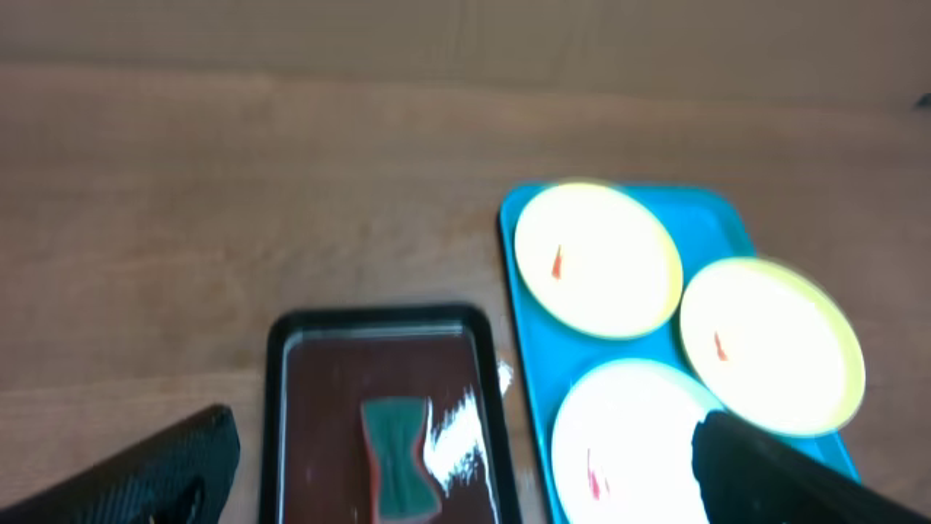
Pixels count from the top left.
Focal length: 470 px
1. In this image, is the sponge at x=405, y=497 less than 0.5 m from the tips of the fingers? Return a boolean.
true
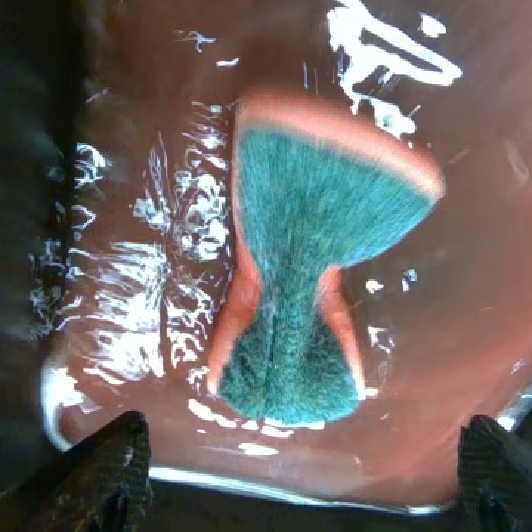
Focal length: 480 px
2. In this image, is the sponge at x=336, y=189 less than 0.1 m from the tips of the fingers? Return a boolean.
true
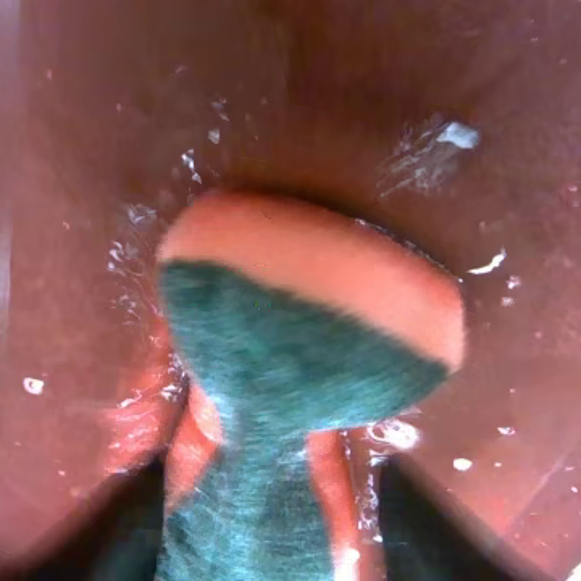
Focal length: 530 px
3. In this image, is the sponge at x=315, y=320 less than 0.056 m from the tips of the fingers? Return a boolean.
true
